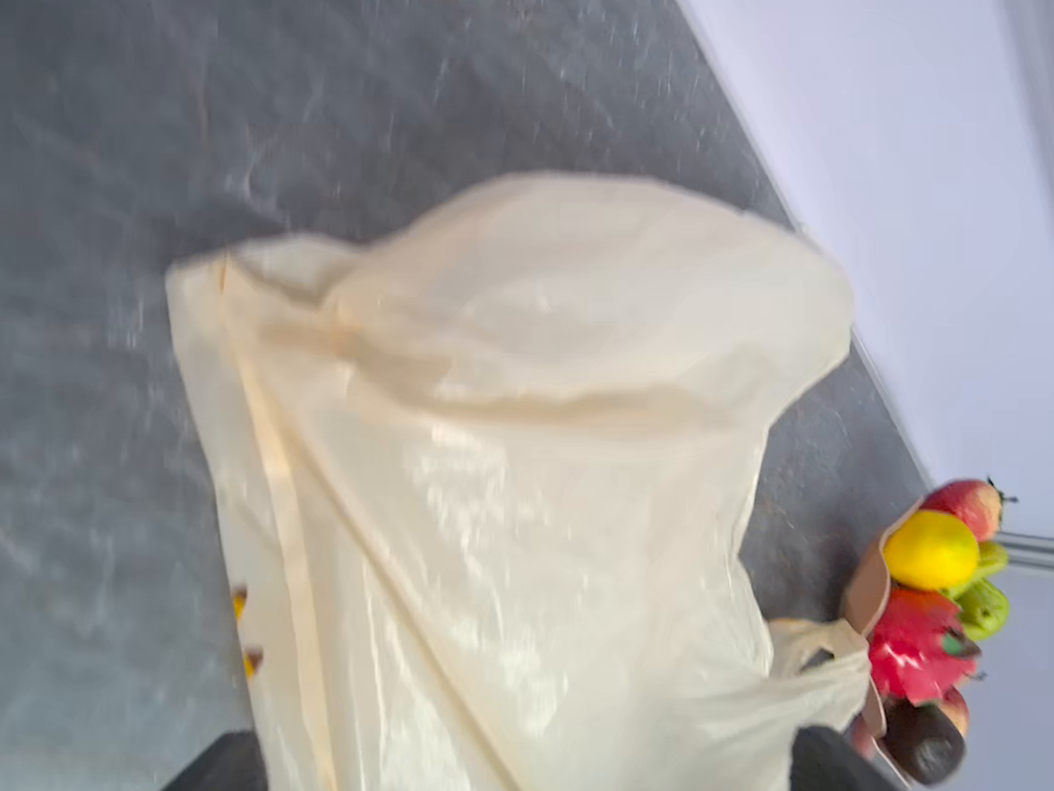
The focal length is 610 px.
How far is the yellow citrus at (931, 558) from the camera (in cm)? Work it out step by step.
Actual span ~ 6.3 cm
Edges: (931, 511), (931, 589)
Apparent span = 589 - 511 = 78 px
Depth = focal length * actual span / apparent span = 610 * 6.3 / 78 = 49.3 cm
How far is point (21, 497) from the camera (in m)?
0.207
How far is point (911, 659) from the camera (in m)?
0.511
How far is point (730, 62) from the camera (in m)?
0.459
